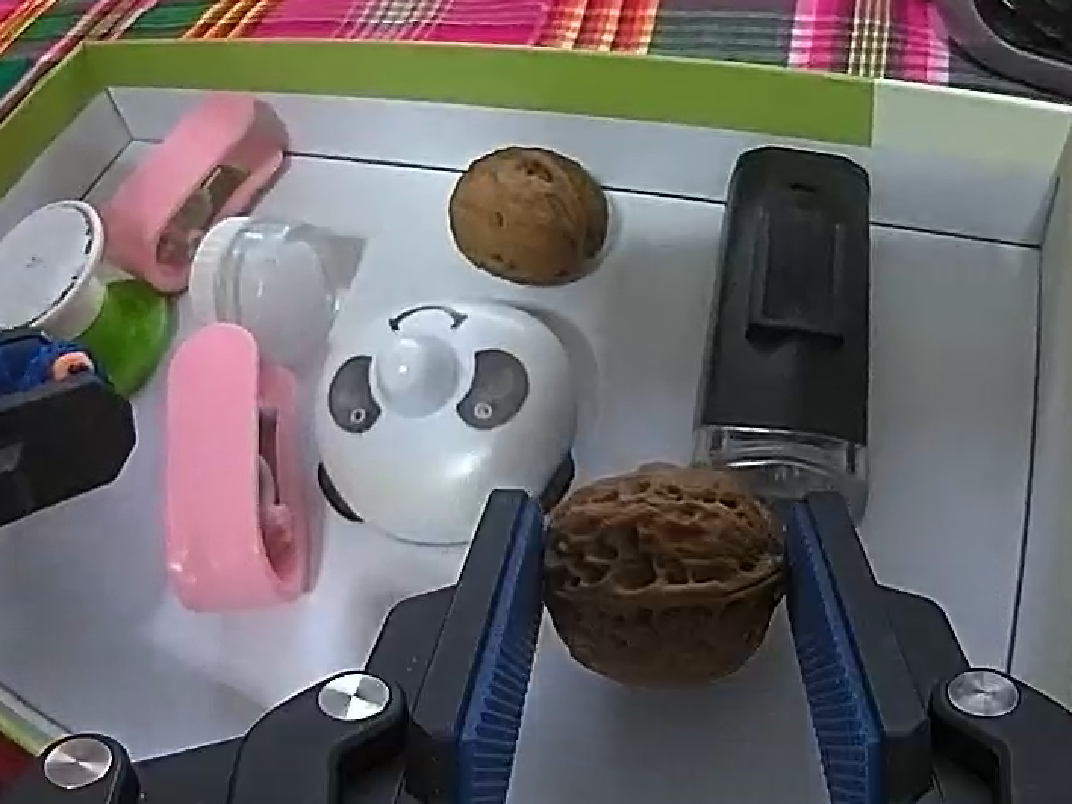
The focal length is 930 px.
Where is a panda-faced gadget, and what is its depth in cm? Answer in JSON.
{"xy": [447, 406], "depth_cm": 13.9}
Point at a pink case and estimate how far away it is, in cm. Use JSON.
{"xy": [236, 482], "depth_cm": 13.0}
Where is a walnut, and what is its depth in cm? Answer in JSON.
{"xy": [665, 570], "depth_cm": 10.8}
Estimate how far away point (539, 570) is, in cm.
11.0
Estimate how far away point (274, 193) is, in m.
0.207
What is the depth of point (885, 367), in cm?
15.7
